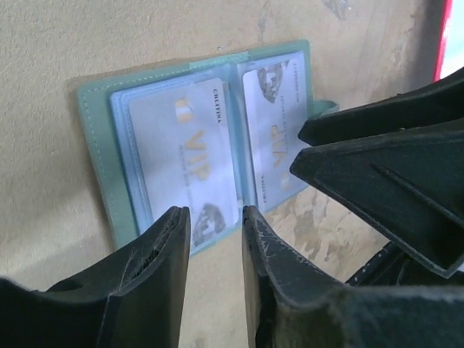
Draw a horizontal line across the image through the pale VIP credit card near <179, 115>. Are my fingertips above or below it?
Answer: The fingertips appear below the pale VIP credit card near <179, 115> in the image.
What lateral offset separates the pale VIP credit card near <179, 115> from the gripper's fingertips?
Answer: 0.8 in to the left, roughly.
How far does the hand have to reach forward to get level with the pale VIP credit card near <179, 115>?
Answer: I'd say 2.1 in.
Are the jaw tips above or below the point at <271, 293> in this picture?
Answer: The jaw tips appear above the point at <271, 293> in the picture.
